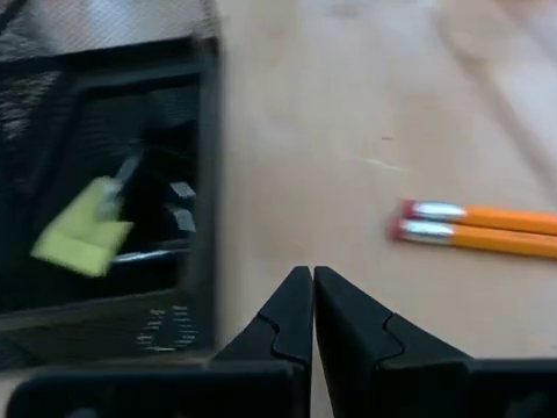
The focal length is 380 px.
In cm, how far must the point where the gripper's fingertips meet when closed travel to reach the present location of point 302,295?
2.5

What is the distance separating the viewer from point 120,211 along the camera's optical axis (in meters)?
0.149

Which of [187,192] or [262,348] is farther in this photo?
[187,192]

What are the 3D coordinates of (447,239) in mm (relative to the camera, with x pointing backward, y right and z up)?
(-132, 59, -11)

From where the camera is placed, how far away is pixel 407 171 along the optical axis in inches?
6.38

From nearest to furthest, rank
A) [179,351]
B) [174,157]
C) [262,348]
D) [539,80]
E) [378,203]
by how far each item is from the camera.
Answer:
1. [262,348]
2. [179,351]
3. [378,203]
4. [174,157]
5. [539,80]

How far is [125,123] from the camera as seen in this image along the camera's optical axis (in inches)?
7.91

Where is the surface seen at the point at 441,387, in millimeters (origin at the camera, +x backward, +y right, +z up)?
(-39, 17, -19)

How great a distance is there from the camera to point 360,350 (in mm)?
64

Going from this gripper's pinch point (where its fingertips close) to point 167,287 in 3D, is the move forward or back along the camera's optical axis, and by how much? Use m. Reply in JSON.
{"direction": "forward", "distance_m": 0.021}

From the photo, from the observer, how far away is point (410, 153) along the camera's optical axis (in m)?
0.170

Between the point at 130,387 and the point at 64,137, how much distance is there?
19.9cm

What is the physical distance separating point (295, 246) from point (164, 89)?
0.454ft

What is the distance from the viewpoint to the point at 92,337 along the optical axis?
107 mm

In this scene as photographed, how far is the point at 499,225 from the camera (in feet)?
0.440

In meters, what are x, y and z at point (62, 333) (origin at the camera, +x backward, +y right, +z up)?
(-0.104, -0.061, -0.035)

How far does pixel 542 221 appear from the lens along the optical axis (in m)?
0.132

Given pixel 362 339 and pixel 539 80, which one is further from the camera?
pixel 539 80

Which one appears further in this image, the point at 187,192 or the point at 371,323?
the point at 187,192

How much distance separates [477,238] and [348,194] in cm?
5.0

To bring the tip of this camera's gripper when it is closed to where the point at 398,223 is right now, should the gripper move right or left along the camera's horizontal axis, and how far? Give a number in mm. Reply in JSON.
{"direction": "right", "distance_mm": 36}

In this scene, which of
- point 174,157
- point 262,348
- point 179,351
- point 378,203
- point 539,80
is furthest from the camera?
point 539,80

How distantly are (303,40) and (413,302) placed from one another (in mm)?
200

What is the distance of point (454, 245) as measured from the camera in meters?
0.134

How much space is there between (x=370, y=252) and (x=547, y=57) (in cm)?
17.5

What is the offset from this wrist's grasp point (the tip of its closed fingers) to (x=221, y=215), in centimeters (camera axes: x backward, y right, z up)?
(-4.4, -3.2, 1.8)

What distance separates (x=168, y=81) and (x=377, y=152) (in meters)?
0.134
